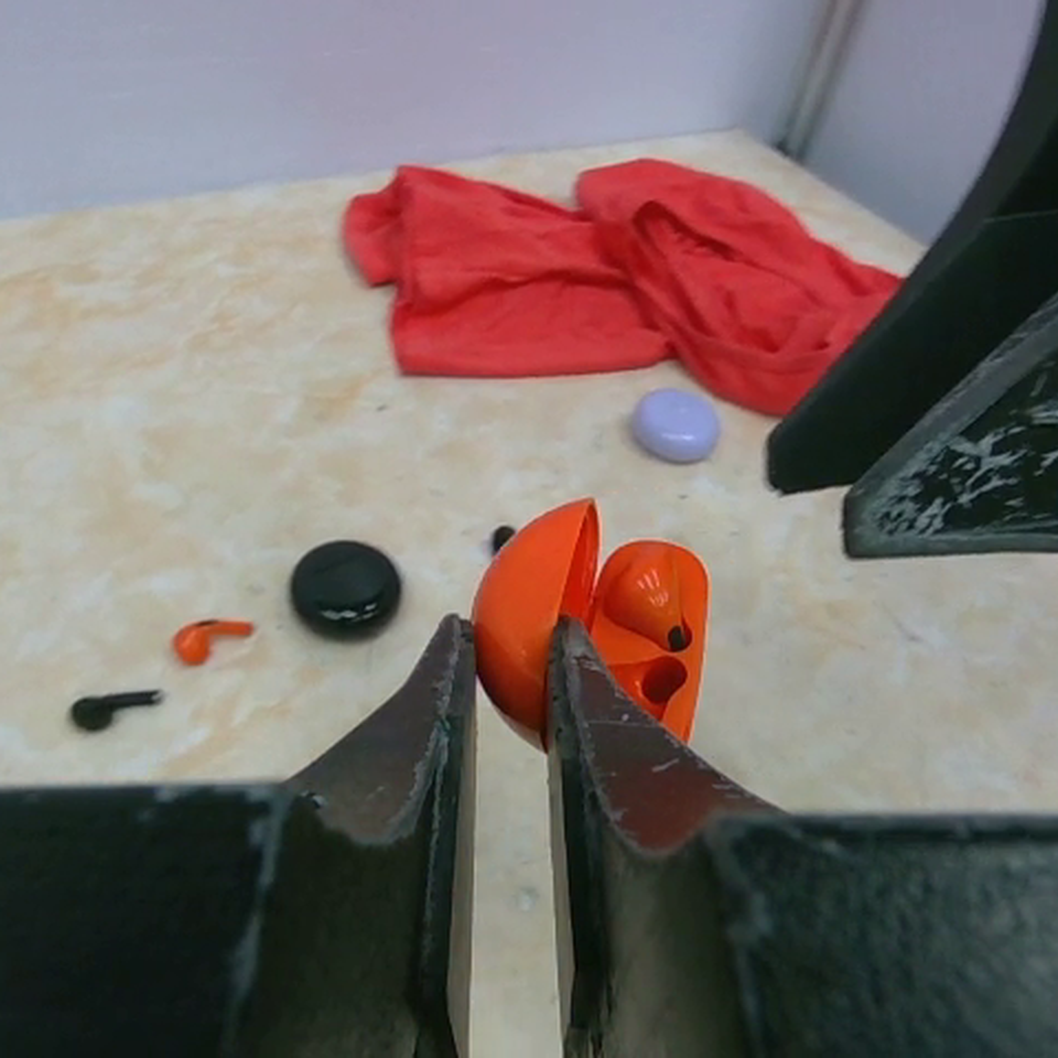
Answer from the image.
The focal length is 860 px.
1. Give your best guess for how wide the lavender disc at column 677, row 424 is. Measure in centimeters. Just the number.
5.0
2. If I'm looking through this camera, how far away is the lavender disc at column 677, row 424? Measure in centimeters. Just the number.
47.7
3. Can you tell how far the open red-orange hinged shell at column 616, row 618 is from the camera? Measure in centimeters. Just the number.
15.4
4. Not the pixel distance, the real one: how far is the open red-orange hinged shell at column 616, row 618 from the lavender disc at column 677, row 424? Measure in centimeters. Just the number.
33.9
